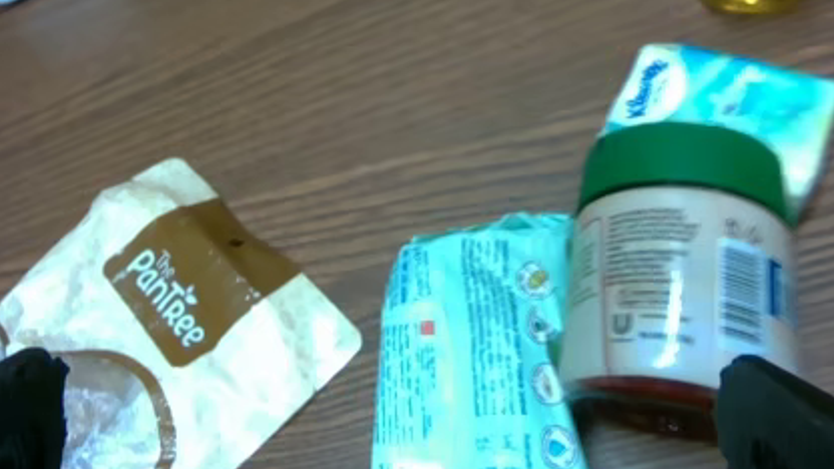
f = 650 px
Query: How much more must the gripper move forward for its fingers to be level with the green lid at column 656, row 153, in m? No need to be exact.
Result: About 0.11 metres, forward only.
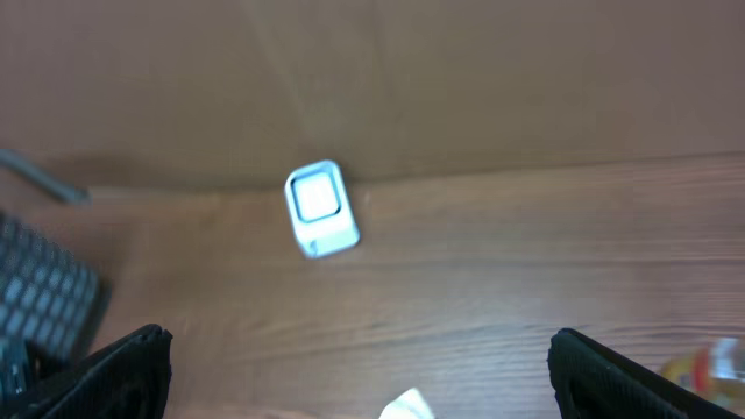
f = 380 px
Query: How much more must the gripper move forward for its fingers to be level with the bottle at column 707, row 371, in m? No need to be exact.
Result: About 0.18 metres, forward only.
